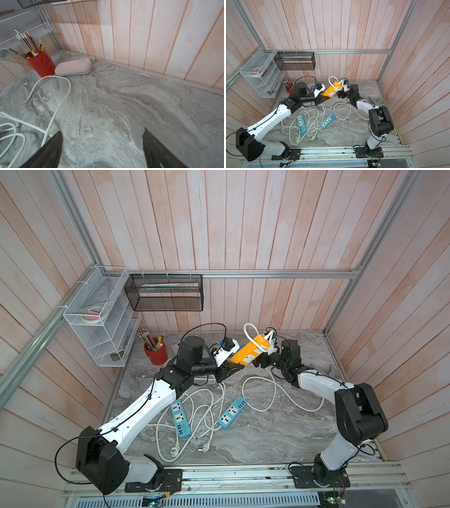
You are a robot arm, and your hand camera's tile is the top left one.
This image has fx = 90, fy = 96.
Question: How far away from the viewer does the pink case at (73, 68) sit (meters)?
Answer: Roughly 0.425m from the viewpoint.

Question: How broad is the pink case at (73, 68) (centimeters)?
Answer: Around 7.2cm, I'd say.

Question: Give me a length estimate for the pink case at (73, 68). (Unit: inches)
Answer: It's 6.9in long.

